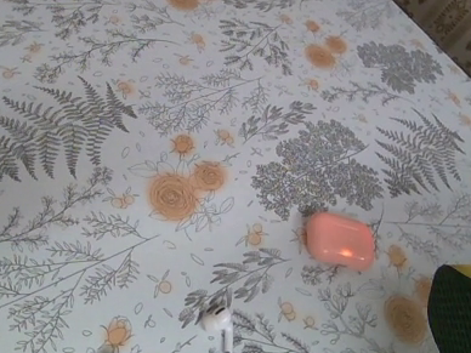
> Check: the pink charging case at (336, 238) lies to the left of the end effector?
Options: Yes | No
No
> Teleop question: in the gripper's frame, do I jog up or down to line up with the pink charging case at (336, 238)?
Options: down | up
down
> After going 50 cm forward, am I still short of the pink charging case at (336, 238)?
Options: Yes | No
No
